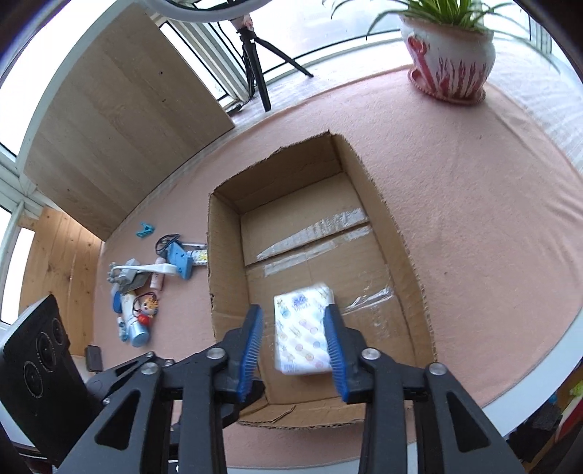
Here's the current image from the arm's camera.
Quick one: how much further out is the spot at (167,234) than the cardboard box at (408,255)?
23 cm
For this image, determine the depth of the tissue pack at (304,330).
18 cm
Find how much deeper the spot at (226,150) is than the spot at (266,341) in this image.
16 cm
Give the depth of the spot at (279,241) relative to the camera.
26 cm
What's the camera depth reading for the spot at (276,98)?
41 cm
